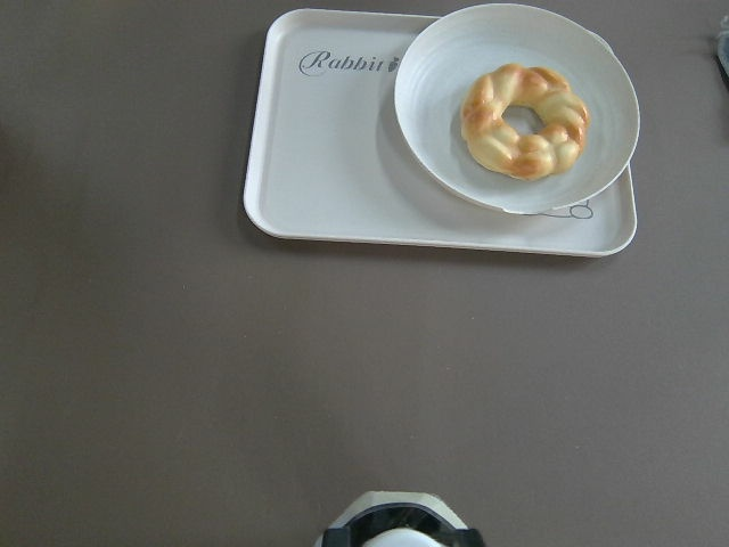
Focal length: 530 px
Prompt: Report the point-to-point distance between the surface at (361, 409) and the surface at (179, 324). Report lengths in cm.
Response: 14.4 cm

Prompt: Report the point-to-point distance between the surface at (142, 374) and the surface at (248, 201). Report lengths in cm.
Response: 14.7 cm

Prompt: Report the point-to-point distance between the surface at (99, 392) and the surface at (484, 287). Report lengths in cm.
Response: 28.4 cm

